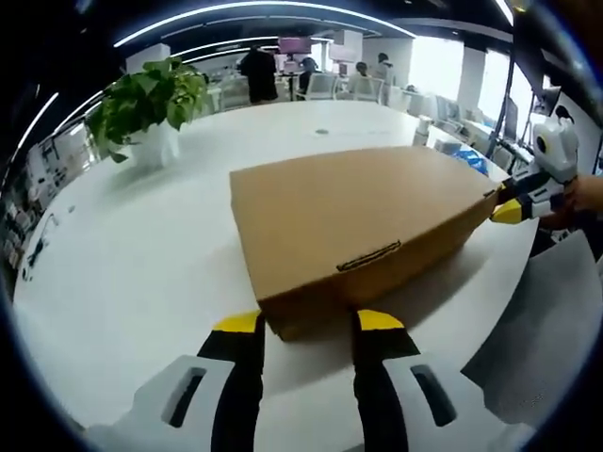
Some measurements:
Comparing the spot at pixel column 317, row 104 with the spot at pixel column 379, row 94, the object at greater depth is the spot at pixel column 379, row 94.
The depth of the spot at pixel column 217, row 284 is 197 mm.
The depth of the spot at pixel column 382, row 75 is 2583 mm.
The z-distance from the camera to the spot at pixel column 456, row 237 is 145 mm.
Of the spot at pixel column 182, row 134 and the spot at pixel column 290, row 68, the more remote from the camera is the spot at pixel column 290, row 68.
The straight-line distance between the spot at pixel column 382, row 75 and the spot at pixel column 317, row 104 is 2865 mm.
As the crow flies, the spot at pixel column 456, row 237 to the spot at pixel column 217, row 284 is 248 mm.
